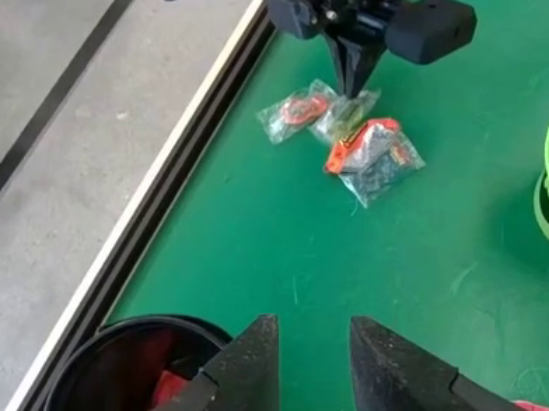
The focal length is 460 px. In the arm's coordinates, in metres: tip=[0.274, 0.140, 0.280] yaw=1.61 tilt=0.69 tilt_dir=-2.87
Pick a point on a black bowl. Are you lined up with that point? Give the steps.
Black bowl: at (125, 378)
Where the gripper would land if lowered vertically: (351, 386)
Error right in the picture ≈ -0.178 m
Error up in the picture ≈ 0.006 m
Picture right, in the arm's axes = (cos(yaw), sin(yaw)) = (cos(1.61), sin(1.61)) = (-0.039, 0.999)
Picture up, in the arm's axes = (-sin(yaw), cos(yaw)) = (-0.999, -0.039)
Move = error right * picture right + error up * picture up = -0.178 * (-0.039, 0.999) + 0.006 * (-0.999, -0.039) = (0.001, -0.178) m
New position = tip + move = (0.274, 0.140) + (0.001, -0.178) = (0.275, -0.038) m
Length of the move = sqrt(0.001^2 + (-0.178)^2) = 0.178 m
Lined up (within 0.02 m)? 0.178 >= 0.02, so no
